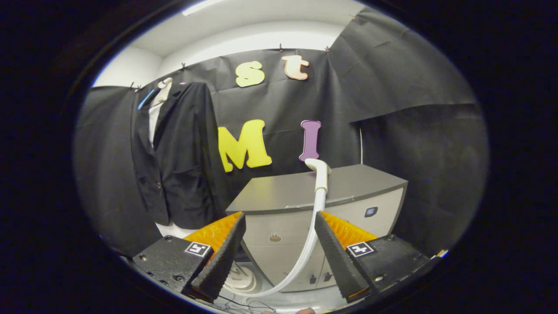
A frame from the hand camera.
Question: checking depth order, the steamer hose near (309,239) or the jacket near (176,161) nearer the camera?
Answer: The steamer hose.

Question: How much distance separates the camera from the grey cabinet near (270,196)?
Answer: 16.0 inches.

Question: The small dark panel near (370,211) or the booth wall near (392,109), farther from camera?
Answer: The booth wall.

Question: Okay, how far behind the point at (363,182) does the point at (247,117) sit?
Answer: 16.6 inches.

